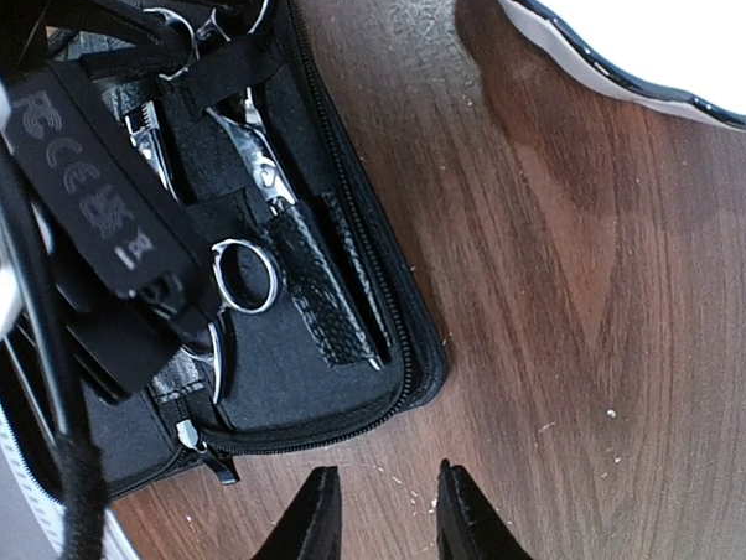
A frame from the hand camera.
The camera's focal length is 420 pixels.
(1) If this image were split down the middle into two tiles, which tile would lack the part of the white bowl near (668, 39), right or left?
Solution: Left
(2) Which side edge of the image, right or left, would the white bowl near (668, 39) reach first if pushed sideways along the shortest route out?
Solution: Right
